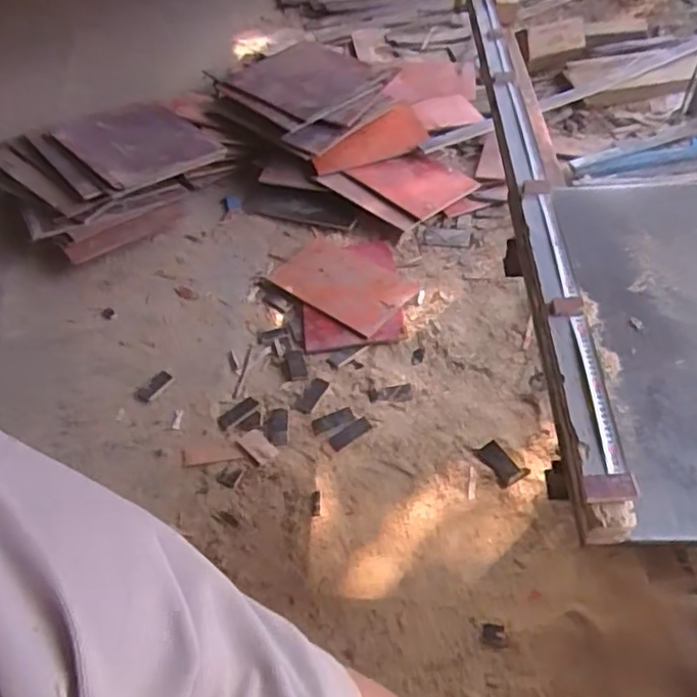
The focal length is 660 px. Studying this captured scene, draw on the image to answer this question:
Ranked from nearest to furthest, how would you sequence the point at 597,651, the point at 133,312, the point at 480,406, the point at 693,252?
1. the point at 693,252
2. the point at 597,651
3. the point at 480,406
4. the point at 133,312

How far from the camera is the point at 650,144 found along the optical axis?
2.471m

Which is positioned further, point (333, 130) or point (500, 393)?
point (333, 130)

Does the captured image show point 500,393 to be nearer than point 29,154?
Yes

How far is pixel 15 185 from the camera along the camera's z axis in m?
2.115

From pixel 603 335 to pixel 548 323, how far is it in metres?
0.098

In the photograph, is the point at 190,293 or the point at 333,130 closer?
the point at 190,293

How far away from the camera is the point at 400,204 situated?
2314mm

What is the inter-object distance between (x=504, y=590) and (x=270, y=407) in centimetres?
78.6

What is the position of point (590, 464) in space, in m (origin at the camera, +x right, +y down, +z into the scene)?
(0.301, 0.145, 0.821)

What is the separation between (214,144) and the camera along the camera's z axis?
7.497ft

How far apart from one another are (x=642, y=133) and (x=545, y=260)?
1840 mm

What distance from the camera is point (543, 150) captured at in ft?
4.565

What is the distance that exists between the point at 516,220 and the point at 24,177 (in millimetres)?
1637

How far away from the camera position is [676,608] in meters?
1.353

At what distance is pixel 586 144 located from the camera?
2497 millimetres

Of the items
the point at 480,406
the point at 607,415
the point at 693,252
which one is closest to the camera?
the point at 607,415

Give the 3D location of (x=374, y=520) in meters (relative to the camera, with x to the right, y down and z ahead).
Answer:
(0.066, 0.434, 1.658)

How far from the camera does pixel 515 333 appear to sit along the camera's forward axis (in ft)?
6.506

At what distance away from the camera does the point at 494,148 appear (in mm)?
2469

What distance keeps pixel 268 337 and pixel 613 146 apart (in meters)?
1.463

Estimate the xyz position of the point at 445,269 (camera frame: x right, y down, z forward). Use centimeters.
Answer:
(32.4, -26.6, 220.9)

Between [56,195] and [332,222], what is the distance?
35.39 inches
